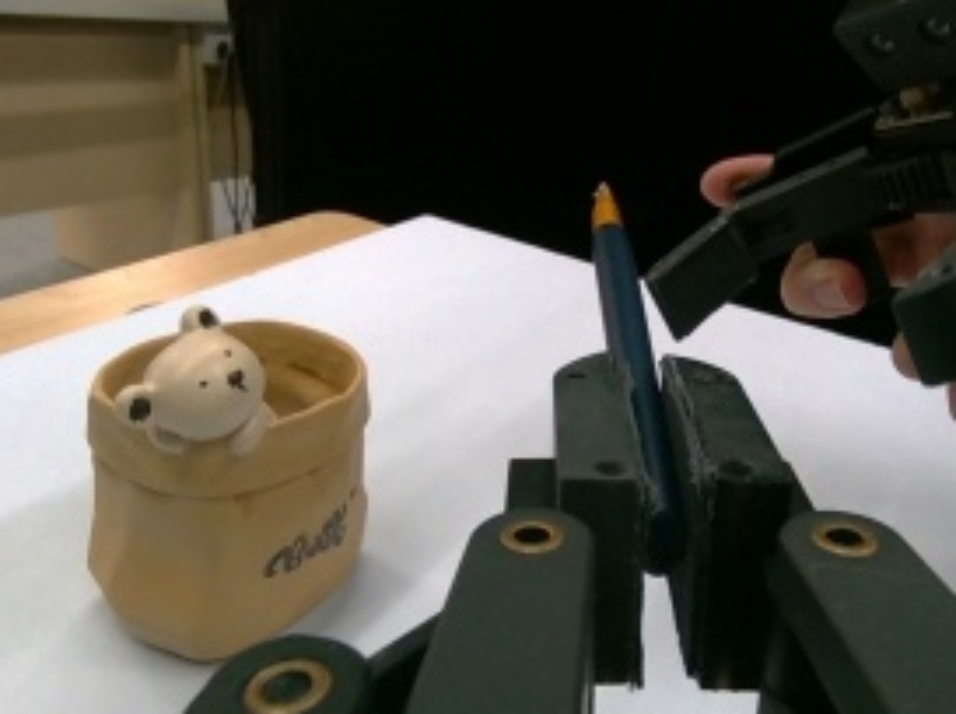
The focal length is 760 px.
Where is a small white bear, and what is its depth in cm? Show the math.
Position in the image: (194, 400)
Opposite edges: (161, 448), (247, 347)
Size in pixels = sqrt((247 - 161)^2 + (448 - 347)^2) = 133 px
Physical size: about 3.3 cm
Distance = focal length * physical size / size in pixels = 760 * 3.3 / 133 = 18.9 cm
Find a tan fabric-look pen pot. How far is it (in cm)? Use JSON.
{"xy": [225, 533], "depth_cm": 20.5}
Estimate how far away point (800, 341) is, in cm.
51.0
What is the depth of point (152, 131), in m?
1.68
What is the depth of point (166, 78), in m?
1.66
